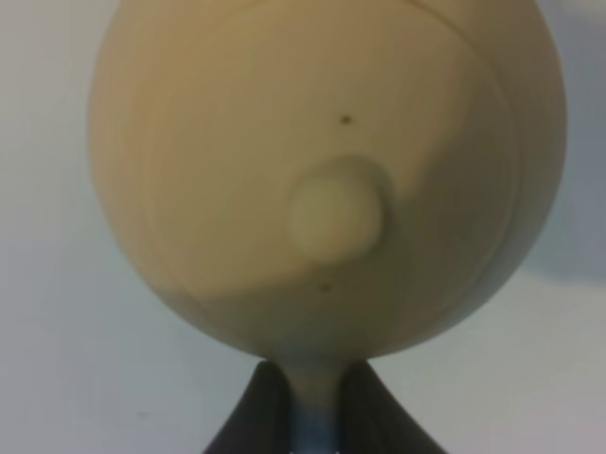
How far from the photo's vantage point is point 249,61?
8.9cm

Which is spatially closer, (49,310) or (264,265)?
(264,265)

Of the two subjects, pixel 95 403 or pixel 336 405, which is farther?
pixel 95 403

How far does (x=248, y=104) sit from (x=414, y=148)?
2.8cm

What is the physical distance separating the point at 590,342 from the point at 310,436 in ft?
0.515

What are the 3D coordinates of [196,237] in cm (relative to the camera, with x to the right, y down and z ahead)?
(-1.9, 0.1, 10.0)

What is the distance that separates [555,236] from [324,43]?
0.152 m

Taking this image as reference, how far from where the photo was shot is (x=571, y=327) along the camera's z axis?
225 mm

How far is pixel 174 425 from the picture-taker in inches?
11.26

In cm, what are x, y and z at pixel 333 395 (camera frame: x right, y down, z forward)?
(0.5, 3.1, 10.9)

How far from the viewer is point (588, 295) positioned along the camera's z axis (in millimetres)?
213

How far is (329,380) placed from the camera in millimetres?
108

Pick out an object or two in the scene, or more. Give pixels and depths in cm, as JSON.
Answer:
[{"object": "brown teapot", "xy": [322, 161], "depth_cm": 9.2}]

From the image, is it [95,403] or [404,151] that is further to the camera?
[95,403]

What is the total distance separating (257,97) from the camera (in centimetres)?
9.0

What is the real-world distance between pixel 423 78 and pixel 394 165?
0.014m

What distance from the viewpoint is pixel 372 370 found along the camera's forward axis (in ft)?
0.367

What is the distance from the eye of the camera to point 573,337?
0.226 meters
